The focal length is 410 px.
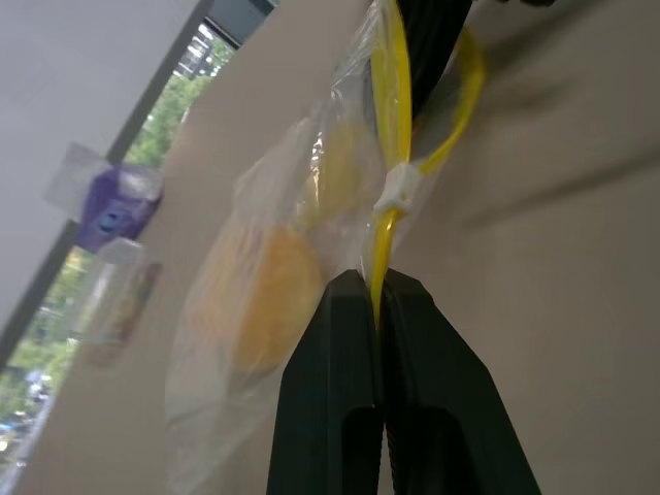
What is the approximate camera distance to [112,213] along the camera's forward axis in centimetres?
51.2

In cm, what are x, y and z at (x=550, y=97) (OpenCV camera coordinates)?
(7.9, -5.6, 14.8)

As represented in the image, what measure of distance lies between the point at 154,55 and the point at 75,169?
17.03 inches

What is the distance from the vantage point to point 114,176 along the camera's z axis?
523mm

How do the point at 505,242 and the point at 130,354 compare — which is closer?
the point at 505,242

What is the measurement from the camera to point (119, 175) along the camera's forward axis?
52.5cm

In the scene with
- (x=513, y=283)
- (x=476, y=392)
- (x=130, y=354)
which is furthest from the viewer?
(x=130, y=354)

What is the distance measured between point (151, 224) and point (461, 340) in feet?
1.784

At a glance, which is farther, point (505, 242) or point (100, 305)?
point (100, 305)

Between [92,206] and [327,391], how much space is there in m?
0.543

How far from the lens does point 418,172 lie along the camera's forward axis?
9.7cm

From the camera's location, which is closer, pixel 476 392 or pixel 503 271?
pixel 476 392

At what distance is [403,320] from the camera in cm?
7.3

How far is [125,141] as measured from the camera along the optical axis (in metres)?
0.753

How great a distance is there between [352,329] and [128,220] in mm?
525

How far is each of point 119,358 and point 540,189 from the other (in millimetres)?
390

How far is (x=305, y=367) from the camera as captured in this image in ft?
0.220

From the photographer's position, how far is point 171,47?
33.90 inches

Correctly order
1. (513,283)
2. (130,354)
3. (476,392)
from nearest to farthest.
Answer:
(476,392)
(513,283)
(130,354)

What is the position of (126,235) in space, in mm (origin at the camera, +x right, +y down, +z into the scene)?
(-270, -22, 533)

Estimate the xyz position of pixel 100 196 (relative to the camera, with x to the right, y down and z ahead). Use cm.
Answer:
(-29.1, -7.0, 50.9)

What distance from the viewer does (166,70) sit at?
2.772 feet
